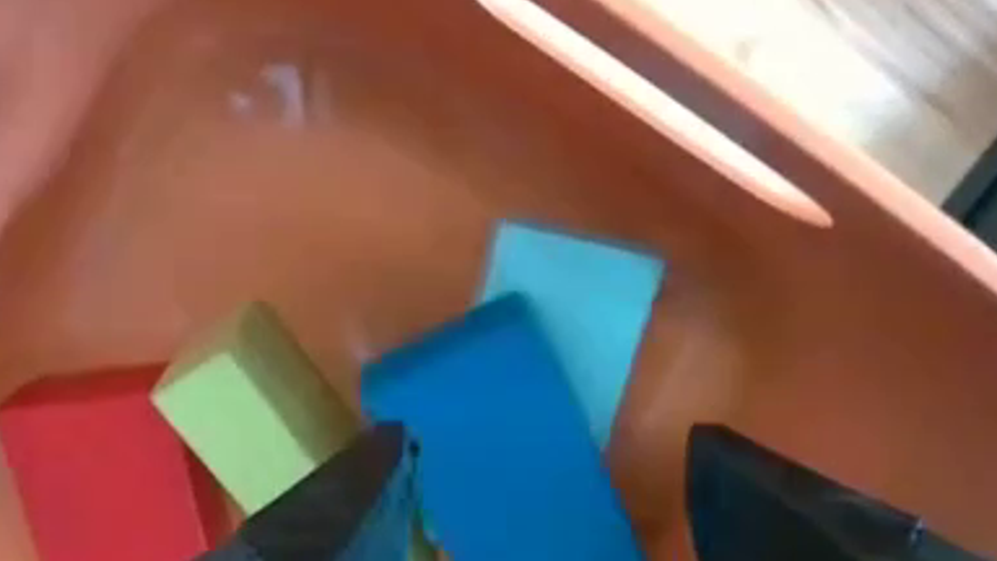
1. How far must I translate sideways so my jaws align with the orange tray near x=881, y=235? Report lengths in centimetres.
right by 3
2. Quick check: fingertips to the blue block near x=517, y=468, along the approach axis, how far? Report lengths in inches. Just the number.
1
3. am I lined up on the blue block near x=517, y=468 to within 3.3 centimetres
yep
